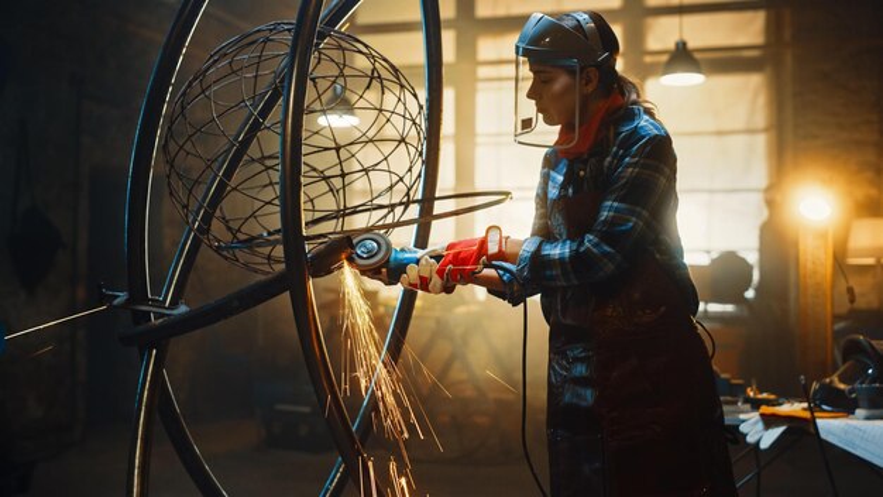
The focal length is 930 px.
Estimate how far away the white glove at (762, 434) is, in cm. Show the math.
Opposite edges: (740, 424), (778, 439)
Physical span: about 16.1 cm
Apparent span = sqrt((778 - 740)^2 + (439 - 424)^2) = 41 px
Depth = focal length * physical span / apparent span = 930 * 16.1 / 41 = 365.2 cm
